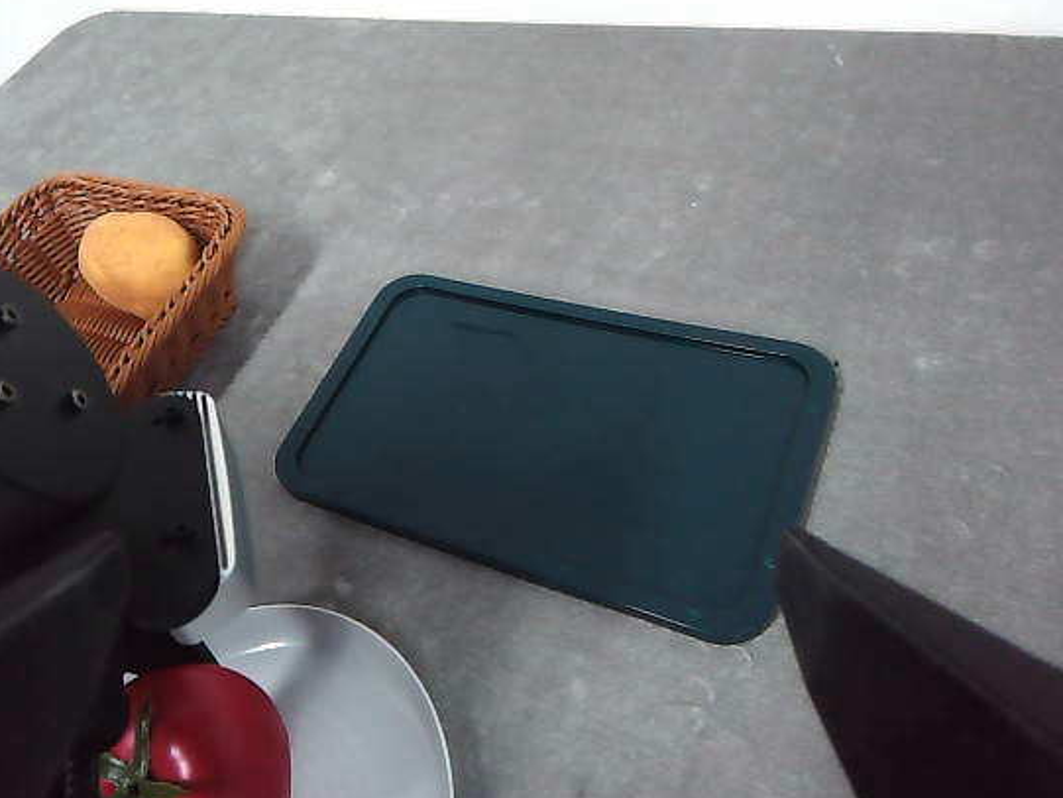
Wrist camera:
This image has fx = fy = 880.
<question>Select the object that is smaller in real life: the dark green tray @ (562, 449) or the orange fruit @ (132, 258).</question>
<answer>The orange fruit.</answer>
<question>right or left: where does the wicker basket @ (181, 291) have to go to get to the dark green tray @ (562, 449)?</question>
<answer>Right.</answer>
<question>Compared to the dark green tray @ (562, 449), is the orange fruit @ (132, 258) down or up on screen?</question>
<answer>Up.</answer>
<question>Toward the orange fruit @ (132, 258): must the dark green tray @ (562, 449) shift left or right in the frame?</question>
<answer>Left.</answer>
